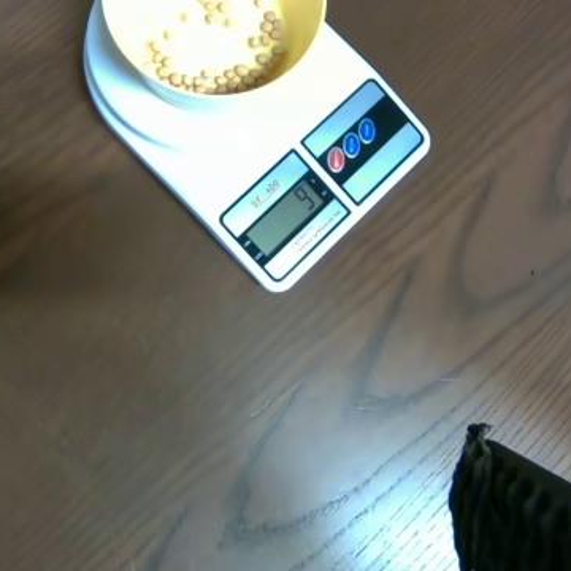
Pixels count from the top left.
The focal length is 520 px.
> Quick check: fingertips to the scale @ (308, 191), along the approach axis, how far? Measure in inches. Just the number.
9.9
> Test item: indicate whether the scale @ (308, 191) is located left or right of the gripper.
right
